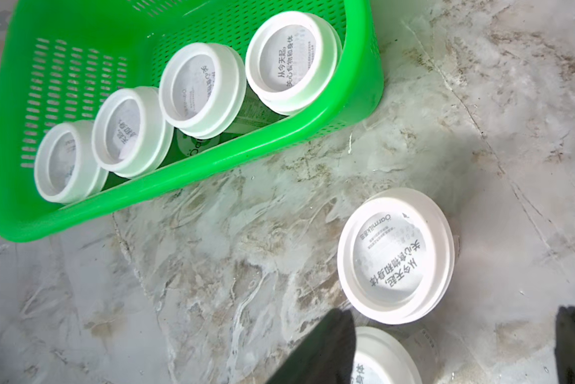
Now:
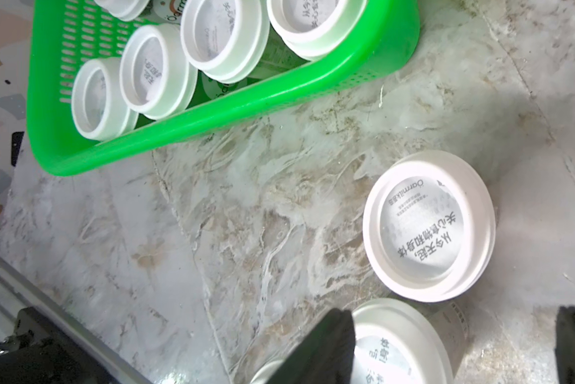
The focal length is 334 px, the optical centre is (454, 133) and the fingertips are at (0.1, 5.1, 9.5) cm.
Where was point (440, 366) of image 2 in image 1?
out of view
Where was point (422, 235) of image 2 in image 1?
[391, 263]
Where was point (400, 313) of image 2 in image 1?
[375, 338]
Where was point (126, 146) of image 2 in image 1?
[95, 207]
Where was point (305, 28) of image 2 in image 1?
[281, 87]
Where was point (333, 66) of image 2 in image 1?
[311, 118]
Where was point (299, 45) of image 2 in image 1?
[275, 102]
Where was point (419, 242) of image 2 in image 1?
[389, 270]
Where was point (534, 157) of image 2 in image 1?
[488, 188]
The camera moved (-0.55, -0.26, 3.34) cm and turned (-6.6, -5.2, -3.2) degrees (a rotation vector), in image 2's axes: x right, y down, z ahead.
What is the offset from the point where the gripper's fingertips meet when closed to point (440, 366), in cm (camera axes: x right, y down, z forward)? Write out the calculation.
In image 1: out of view, so can't triangulate
Depth by eye: about 16.4 cm
Right of the camera: about -0.7 cm
Down from the camera: about 10.7 cm
Offset = (right, down, depth) - fingertips = (-0.7, 10.7, 16.4) - (0.1, 5.1, 9.5) = (-0.8, 5.6, 6.9) cm
Would the fingertips close on that exact spot? no
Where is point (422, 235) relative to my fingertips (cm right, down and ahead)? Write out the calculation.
In image 1: (391, 263)
Lens distortion: small, but non-square pixels can throw off triangulation
Depth by eye: about 17.8 cm
Right of the camera: about -1.7 cm
Down from the camera: about 5.0 cm
Offset = (right, down, depth) - fingertips = (-1.7, 5.0, 17.8) - (0.1, 5.1, 9.5) = (-1.8, -0.1, 8.3) cm
Would the fingertips close on that exact spot? no
